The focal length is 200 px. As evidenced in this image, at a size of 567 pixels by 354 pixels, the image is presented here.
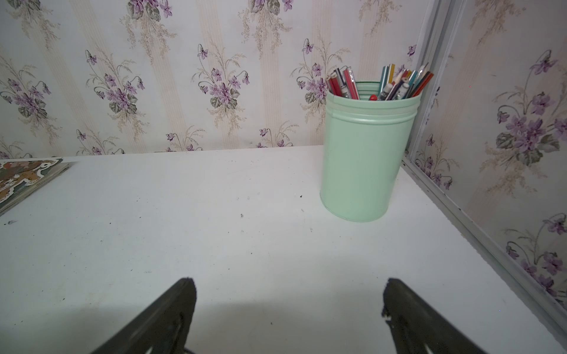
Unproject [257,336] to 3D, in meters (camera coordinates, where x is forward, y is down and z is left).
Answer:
(0.177, 0.134, 0.026)

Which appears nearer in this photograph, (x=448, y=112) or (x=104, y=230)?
(x=104, y=230)

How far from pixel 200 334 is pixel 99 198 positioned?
306 mm

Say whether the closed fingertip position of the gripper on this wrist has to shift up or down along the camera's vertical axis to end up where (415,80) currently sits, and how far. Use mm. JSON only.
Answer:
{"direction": "up", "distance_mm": 149}

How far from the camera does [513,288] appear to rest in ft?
0.68

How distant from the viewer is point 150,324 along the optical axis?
0.237 ft

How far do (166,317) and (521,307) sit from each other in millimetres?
300

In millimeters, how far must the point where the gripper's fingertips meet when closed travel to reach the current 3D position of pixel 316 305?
125

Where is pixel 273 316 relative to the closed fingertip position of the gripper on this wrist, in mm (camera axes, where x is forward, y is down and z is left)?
(95, 75, 12)

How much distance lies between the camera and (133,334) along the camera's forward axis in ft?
0.22

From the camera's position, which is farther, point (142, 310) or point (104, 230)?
point (104, 230)

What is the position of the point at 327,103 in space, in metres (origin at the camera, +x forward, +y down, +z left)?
(0.238, -0.081, -0.049)

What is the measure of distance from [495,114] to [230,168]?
0.45 metres

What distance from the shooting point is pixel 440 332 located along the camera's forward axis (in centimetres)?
6.2

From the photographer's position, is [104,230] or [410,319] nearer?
[410,319]

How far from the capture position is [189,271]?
0.750ft

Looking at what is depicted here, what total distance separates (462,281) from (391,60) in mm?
398

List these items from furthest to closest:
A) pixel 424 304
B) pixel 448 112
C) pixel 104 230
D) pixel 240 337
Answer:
pixel 448 112 > pixel 104 230 > pixel 240 337 > pixel 424 304

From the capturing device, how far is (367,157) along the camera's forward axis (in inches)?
9.01

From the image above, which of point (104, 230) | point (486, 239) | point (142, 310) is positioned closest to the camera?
point (142, 310)

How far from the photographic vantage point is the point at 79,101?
1.474 ft

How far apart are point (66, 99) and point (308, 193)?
577 mm

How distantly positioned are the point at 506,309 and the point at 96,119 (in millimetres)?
754

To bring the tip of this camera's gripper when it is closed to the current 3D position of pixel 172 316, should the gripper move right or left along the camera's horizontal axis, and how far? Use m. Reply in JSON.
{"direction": "left", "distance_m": 0.049}

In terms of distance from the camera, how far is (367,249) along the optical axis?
245 millimetres

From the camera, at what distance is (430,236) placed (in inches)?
10.13

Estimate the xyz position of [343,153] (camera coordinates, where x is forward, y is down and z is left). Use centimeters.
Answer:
(23.8, -2.5, -6.9)
